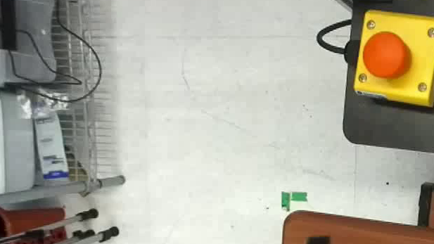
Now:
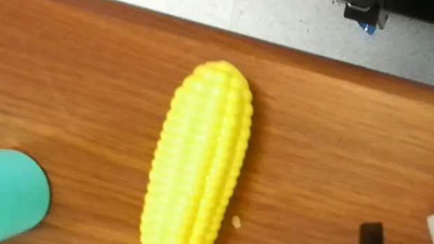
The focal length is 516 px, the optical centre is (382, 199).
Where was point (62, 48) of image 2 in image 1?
out of view
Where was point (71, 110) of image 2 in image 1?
out of view
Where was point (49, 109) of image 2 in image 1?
out of view
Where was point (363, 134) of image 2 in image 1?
out of view
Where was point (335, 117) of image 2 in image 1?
out of view
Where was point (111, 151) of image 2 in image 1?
out of view
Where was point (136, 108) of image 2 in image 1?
out of view
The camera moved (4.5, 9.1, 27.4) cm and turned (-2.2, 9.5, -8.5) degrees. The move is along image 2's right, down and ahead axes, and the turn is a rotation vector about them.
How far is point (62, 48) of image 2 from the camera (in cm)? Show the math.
Match in image 1: out of view, so can't triangulate
Depth ≈ 23.2 cm
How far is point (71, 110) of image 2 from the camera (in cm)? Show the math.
Match in image 1: out of view, so can't triangulate
Depth ≈ 23.6 cm
